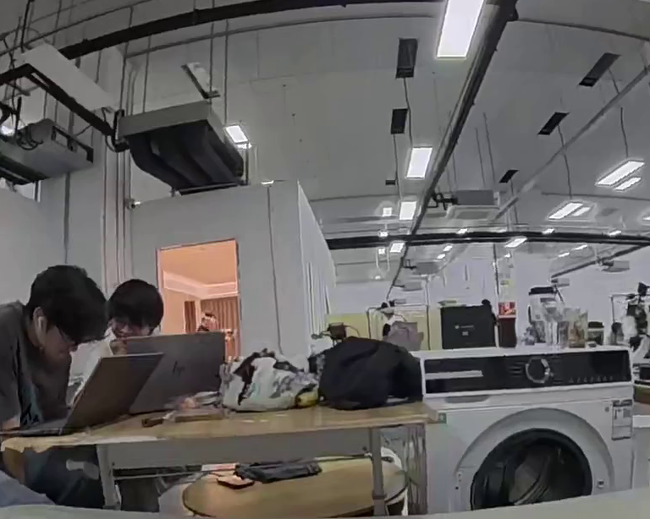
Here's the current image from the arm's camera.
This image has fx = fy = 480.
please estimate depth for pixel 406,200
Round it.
28 ft
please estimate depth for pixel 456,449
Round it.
4 ft
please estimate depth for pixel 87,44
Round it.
13 ft
